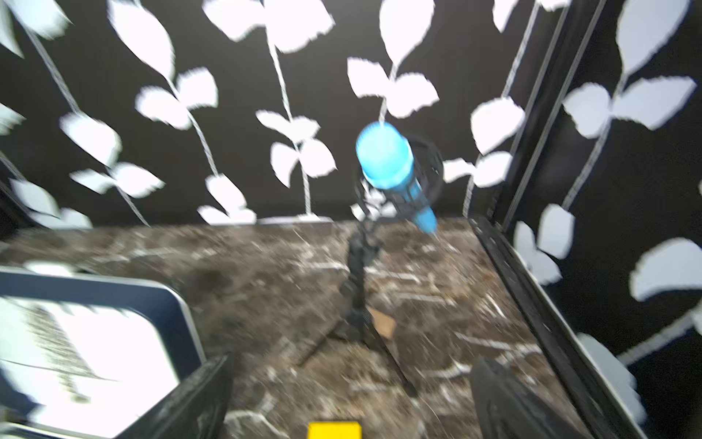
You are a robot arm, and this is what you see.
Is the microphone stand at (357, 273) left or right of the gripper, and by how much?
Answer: Right 0.008 m
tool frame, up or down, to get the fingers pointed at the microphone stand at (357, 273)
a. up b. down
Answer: b. down
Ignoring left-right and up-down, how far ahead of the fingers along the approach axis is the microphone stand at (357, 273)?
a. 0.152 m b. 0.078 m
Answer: a. 0.152 m
